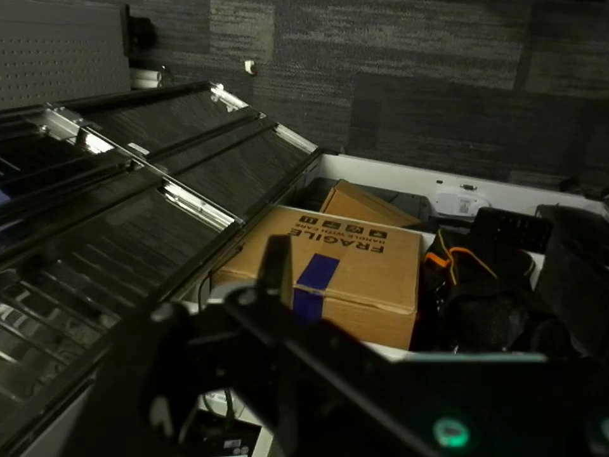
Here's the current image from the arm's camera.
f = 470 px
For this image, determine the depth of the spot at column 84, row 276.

About 601 mm

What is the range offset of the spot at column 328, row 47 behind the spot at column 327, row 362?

About 1312 mm

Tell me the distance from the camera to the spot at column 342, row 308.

About 720 mm

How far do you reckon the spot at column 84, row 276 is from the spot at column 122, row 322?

About 87 mm

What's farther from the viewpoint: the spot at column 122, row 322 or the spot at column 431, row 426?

The spot at column 122, row 322

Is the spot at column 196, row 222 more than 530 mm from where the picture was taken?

Yes

